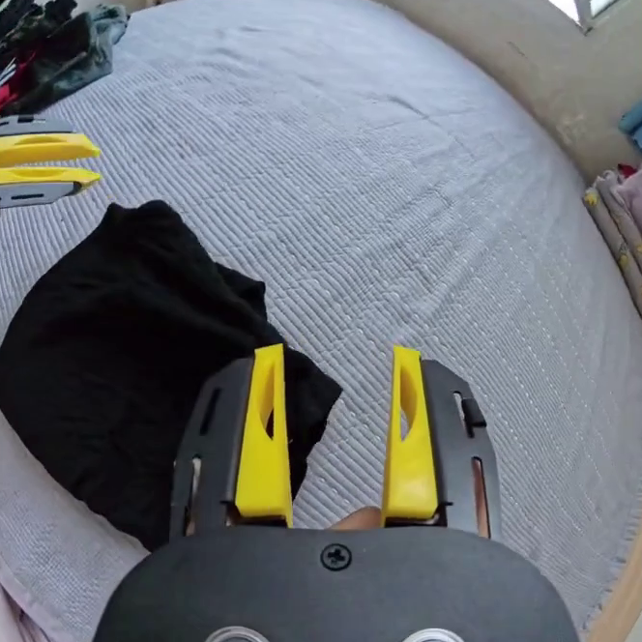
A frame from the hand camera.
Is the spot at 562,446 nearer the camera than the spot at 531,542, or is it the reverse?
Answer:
spot at 531,542
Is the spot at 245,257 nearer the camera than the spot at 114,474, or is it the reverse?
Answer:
spot at 114,474
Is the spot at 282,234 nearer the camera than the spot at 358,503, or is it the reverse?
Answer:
spot at 358,503
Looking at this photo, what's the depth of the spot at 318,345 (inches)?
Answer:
10.5
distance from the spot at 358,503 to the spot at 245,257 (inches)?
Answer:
10.9
